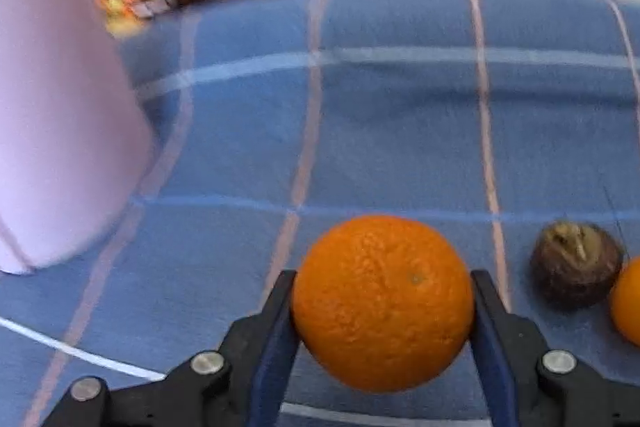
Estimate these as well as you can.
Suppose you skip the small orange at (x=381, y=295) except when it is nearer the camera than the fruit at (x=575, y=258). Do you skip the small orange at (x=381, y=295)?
No.
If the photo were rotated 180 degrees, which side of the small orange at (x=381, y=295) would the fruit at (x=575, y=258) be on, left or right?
Left.
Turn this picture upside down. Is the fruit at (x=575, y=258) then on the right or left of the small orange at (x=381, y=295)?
Left.
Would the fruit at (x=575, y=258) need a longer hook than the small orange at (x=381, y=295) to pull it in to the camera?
Yes.
